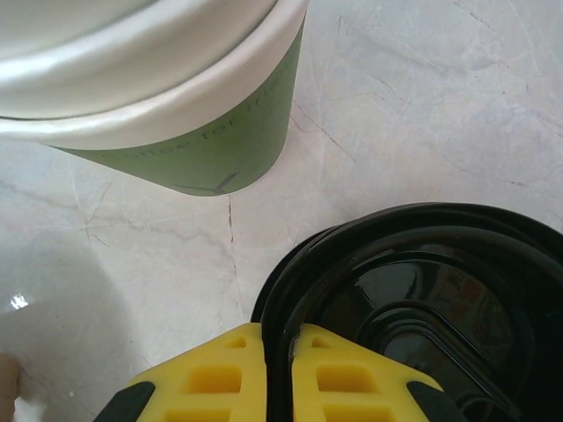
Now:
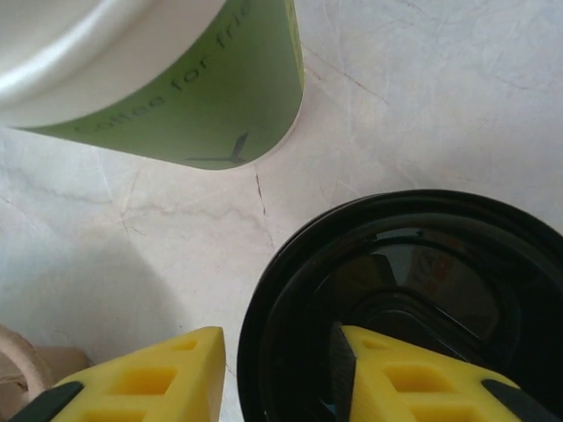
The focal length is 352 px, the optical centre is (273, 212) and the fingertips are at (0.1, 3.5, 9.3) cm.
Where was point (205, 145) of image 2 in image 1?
[200, 178]
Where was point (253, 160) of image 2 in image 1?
[231, 192]
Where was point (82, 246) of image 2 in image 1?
[35, 247]
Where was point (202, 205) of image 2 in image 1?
[172, 225]
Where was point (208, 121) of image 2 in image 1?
[213, 161]
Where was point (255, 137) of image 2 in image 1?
[241, 176]
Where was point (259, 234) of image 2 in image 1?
[224, 261]
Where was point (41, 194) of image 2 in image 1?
out of view
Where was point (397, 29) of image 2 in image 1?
[370, 100]
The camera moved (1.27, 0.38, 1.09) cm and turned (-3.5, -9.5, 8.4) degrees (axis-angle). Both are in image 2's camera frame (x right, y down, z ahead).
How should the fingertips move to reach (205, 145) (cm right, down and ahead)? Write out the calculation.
In image 1: (200, 178)
Lens distortion: small
With the camera's turn undone = (200, 178) rotated by (3.5, 9.5, -8.4) degrees = (253, 164)
Disparity in x = 253 - 205 = 48 px
Pixels from centre = 253 - 273 = -20 px
Depth = (focal length × move right - pixels from centre × move ahead) / disparity = (352 × 1.27 - (-20) × 1.09) / 48 = (447.04 - (-21.8)) / 48 = 468.84 / 48 = 9.8 cm
Right of the camera = (x - centre x) × depth / focal length = (205 - 273) × 9.8 / 352 = -1.9 cm
Down from the camera = (y - centre y) × depth / focal length = (145 - 212) × 9.8 / 352 = -1.9 cm
From the fingertips = (right, down, depth) - fingertips = (-1.9, -1.9, 9.8) - (0.1, 3.5, 9.3) = (-2.0, -5.4, 0.5) cm
Between the fingers? no
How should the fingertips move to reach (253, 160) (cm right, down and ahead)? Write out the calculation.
In image 1: (231, 192)
Lens distortion: small
With the camera's turn undone = (231, 192) rotated by (3.5, 9.5, -8.4) degrees = (285, 173)
Disparity in x = 285 - 253 = 32 px
Pixels from centre = 285 - 273 = 12 px
Depth = (focal length × move right - pixels from centre × move ahead) / disparity = (352 × 1.27 - 12 × 1.09) / 32 = (447.04 - 13.08) / 32 = 433.96 / 32 = 13.6 cm
Right of the camera = (x - centre x) × depth / focal length = (253 - 273) × 13.6 / 352 = -0.8 cm
Down from the camera = (y - centre y) × depth / focal length = (160 - 212) × 13.6 / 352 = -2.0 cm
From the fingertips = (right, down, depth) - fingertips = (-0.8, -2.0, 13.6) - (0.1, 3.5, 9.3) = (-0.9, -5.5, 4.3) cm
Between the fingers? no
